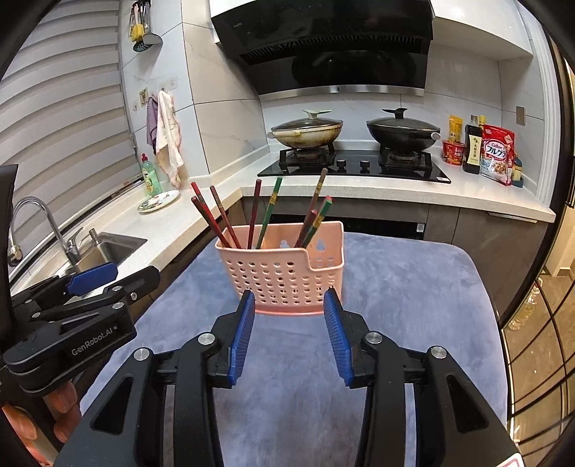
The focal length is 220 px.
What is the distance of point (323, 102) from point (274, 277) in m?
1.097

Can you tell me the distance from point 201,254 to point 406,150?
0.819 metres

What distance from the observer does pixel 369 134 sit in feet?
3.483

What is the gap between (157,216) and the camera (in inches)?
27.83

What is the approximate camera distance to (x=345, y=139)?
1.120m

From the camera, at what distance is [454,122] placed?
79.4cm

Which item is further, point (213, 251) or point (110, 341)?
point (213, 251)

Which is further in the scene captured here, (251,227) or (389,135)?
(389,135)

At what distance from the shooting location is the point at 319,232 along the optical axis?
34.5 centimetres

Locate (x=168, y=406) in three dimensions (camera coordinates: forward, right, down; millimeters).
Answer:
(232, -185, 253)

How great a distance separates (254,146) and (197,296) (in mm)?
959

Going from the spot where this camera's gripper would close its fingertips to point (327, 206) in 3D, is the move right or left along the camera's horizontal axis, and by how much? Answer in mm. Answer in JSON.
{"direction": "right", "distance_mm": 42}

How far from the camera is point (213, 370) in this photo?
0.221ft

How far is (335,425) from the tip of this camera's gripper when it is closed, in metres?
0.221

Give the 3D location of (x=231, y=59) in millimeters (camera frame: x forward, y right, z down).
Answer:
(799, -284, -896)

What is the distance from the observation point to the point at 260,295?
0.362m

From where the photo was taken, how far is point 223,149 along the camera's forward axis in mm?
898

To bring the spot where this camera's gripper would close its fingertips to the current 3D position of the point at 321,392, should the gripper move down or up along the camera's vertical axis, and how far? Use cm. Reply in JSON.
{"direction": "down", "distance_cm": 17.0}

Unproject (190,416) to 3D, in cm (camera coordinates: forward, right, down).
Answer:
(4.5, -2.9, 5.1)

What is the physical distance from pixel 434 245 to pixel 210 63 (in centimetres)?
107.0

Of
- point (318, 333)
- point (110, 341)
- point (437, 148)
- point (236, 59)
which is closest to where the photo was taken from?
point (110, 341)

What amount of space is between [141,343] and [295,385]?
0.307m

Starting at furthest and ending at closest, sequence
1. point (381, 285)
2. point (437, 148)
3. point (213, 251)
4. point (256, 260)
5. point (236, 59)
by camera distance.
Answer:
point (437, 148)
point (236, 59)
point (213, 251)
point (381, 285)
point (256, 260)

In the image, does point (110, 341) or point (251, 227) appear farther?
point (251, 227)

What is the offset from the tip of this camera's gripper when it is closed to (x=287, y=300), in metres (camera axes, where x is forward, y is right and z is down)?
(0.227, -0.004, 0.060)

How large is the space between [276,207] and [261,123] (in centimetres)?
67.3
